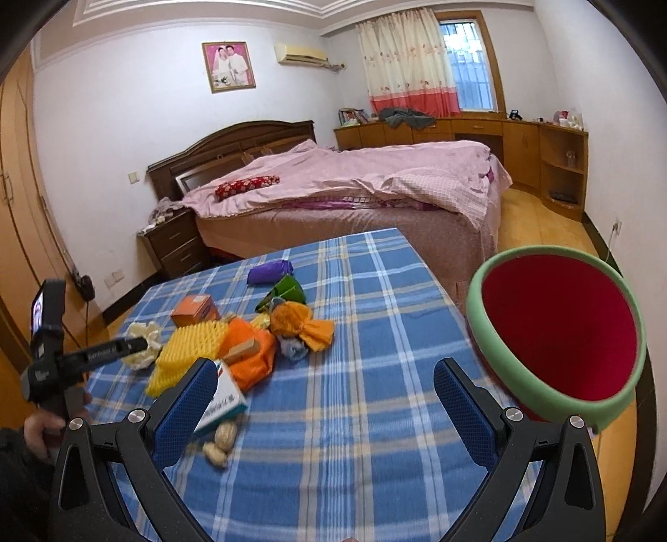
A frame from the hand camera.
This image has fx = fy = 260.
how far between the spot at pixel (106, 296) and the orange wrapper at pixel (302, 323)
Round it. Not visible? Then just say 'absent'.
216 centimetres
Which one's further back, the spot at pixel (145, 210) or the bed at pixel (354, 184)? Not visible? Then just say 'absent'.
The spot at pixel (145, 210)
What's the distance from my viewpoint to the spot at pixel (292, 367)? Round it.
24 centimetres
If I'm looking through this camera, how far away is the spot at pixel (488, 204)? Round it.
74 centimetres
Camera-to-dark nightstand at pixel (175, 242) range? Round it. Not visible? Then just say 'absent'.
165 centimetres
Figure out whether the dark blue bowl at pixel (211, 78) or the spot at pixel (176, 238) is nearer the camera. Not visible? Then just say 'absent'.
absent
Point to the small grey-blue scrap, then give the depth in centimetres. Not visible? Then just say 'absent'.
(294, 348), 25 centimetres
